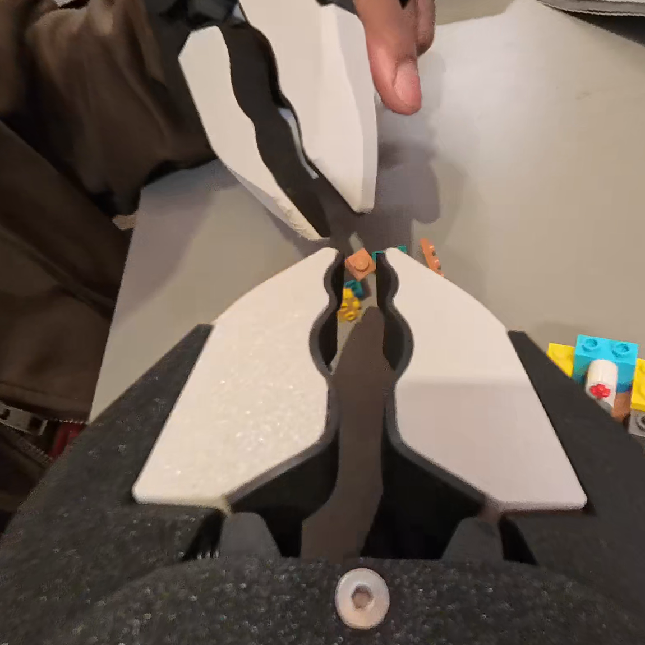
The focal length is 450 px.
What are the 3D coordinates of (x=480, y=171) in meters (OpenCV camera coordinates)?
(0.077, -0.074, 0.205)

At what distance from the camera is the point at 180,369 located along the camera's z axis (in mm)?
88

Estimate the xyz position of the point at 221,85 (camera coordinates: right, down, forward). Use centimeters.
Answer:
(-3.4, -8.2, 15.2)

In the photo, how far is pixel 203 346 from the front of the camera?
0.09 meters

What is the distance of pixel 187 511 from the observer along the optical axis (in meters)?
0.07

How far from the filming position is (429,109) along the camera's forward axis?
0.24 m

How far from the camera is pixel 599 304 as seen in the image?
157 mm

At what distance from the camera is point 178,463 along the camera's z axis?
0.07 meters

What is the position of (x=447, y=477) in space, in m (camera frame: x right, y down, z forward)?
(0.019, 0.022, 0.068)

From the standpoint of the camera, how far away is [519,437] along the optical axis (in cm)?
7.3

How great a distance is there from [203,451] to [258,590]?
2.5cm

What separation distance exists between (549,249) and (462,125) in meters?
0.09

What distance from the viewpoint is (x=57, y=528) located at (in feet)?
0.21

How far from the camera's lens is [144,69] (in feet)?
0.86
